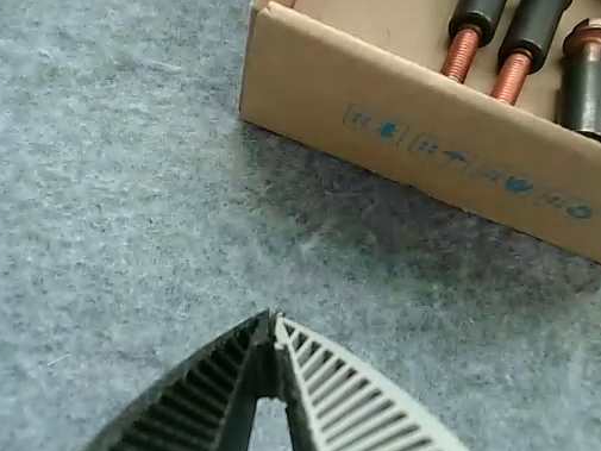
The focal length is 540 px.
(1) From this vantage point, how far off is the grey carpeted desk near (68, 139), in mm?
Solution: In this image, the depth of the grey carpeted desk near (68, 139) is roughly 174 millimetres.
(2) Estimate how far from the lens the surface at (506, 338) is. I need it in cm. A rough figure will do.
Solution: The surface at (506, 338) sits 17 centimetres from the camera.
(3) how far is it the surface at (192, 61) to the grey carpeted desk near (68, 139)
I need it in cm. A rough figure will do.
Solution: The surface at (192, 61) and the grey carpeted desk near (68, 139) are 5 centimetres apart.
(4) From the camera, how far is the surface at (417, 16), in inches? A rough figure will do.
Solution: The camera sees the surface at (417, 16) at a depth of 9 inches.
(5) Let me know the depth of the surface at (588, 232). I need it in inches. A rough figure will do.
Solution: Seen from the camera, the surface at (588, 232) lies at a depth of 7 inches.
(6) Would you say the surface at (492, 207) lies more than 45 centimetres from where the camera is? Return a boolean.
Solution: False
